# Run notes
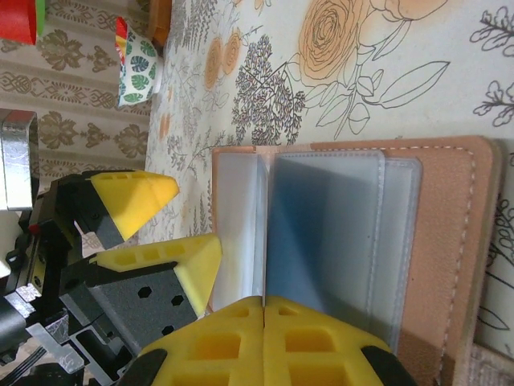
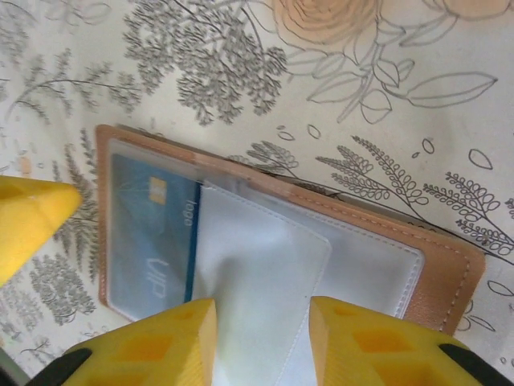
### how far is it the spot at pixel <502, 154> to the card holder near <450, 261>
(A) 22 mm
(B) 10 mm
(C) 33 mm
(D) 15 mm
C

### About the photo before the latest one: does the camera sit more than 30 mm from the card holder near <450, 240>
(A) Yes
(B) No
A

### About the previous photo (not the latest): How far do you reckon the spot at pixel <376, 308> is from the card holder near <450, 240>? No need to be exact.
27 mm

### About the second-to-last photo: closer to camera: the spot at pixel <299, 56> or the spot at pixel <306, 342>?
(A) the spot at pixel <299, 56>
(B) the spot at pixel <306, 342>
B

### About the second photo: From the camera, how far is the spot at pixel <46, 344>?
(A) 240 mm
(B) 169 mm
A

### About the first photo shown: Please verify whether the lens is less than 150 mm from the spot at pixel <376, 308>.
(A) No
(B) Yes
B

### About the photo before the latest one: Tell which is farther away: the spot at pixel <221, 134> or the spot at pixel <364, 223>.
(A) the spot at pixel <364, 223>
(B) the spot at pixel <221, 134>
B

